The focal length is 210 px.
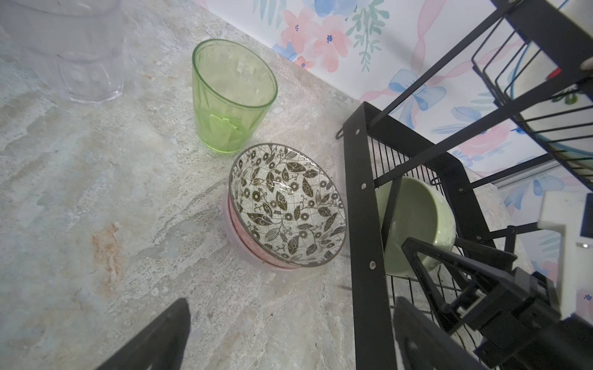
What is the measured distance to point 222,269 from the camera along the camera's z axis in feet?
0.688

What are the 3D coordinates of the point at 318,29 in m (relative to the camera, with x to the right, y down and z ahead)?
(0.052, -0.292, 0.403)

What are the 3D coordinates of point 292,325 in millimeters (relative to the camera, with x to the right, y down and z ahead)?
(1, 133, 219)

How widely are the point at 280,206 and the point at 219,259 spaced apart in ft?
0.266

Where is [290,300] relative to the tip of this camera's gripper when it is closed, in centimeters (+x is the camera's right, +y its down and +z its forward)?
(-0.1, 6.3, 13.4)

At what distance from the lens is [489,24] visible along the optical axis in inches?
7.46

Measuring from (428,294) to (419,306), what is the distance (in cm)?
15.4

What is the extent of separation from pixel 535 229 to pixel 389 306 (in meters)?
0.306

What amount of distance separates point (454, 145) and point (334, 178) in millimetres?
173

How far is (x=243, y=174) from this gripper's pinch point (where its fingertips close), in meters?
0.125

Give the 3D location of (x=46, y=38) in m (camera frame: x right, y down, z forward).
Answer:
(-0.183, -0.106, 0.155)

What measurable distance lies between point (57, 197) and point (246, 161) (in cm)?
16.0

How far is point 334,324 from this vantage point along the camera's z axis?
0.785 feet

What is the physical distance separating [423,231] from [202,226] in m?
0.243

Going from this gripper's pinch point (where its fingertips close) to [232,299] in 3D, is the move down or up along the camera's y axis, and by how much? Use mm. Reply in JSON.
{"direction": "down", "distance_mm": 49}

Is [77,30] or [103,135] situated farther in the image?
[103,135]

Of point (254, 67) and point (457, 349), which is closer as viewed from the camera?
point (457, 349)

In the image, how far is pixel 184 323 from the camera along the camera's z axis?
0.088 meters

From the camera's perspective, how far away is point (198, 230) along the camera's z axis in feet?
0.701

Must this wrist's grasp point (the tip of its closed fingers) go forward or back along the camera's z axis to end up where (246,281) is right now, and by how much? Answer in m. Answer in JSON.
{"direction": "forward", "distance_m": 0.121}

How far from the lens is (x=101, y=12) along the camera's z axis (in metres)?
0.162

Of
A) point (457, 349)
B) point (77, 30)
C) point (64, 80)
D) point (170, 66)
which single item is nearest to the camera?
point (457, 349)

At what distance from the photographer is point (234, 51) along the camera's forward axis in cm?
22.1

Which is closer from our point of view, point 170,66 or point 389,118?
point 170,66

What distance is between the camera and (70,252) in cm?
16.4

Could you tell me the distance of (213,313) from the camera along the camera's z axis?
19.1 cm

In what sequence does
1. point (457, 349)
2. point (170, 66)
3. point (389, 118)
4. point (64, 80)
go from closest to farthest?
point (457, 349)
point (64, 80)
point (170, 66)
point (389, 118)
